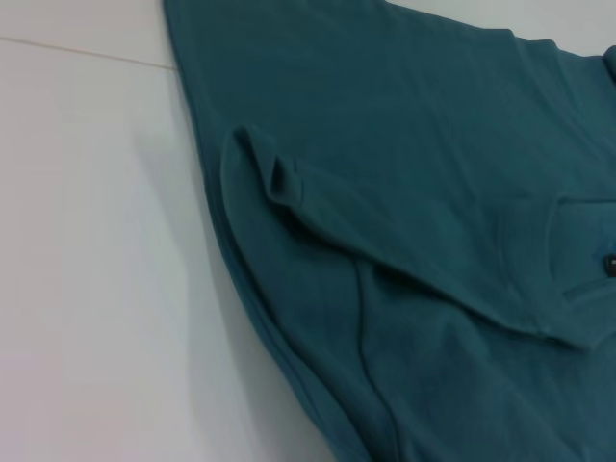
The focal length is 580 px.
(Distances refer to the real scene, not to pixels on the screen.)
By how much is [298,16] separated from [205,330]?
263 mm

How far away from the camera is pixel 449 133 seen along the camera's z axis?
1.324 feet

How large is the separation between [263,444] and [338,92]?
0.234 meters

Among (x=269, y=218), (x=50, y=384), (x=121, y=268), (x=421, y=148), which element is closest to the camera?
(x=50, y=384)

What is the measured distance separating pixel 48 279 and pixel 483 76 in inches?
14.79

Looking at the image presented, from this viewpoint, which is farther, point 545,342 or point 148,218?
point 545,342

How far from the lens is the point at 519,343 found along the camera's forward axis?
30.7 centimetres

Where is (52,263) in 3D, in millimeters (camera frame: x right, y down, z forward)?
(-98, 11, 232)

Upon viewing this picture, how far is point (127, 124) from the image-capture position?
29.1cm

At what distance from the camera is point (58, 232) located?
24.1cm

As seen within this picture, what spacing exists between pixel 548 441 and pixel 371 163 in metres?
0.173

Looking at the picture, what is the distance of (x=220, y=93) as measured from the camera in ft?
1.087

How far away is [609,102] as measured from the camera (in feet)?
1.776

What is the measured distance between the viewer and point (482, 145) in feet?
1.346

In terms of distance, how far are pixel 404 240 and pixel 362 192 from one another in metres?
0.036

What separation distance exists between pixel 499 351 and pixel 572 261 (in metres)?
0.108

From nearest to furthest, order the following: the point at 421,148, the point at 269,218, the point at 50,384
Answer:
the point at 50,384
the point at 269,218
the point at 421,148

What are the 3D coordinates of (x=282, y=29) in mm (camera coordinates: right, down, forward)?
(-13, -139, 397)

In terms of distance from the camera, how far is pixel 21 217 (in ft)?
0.782

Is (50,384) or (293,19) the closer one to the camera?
(50,384)

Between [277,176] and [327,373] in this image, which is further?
[277,176]

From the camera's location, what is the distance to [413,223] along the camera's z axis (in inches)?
12.99

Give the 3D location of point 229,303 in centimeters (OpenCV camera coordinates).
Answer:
(-3.1, 3.0, 25.4)
